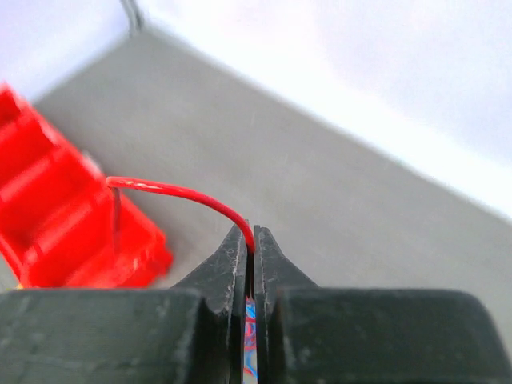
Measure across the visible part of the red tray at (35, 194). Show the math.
True size ~ 18.4 cm
Opposite edges: (0, 251), (90, 161)
Apparent size = sqrt((90 - 0)**2 + (251 - 161)**2) = 127 px
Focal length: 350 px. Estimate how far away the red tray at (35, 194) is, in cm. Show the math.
Depth = focal length * true size / apparent size = 350 * 18.4 / 127 = 50.7 cm
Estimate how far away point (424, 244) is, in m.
0.473
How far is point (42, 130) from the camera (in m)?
0.597
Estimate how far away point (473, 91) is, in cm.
42.4
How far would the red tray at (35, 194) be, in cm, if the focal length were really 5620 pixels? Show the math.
Depth = focal length * true size / apparent size = 5620 * 18.4 / 127 = 814.2 cm
